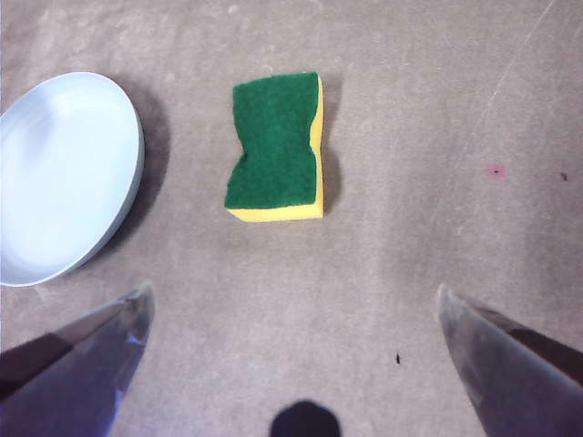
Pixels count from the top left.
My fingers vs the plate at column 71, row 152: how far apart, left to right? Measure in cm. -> Left 21.1 centimeters
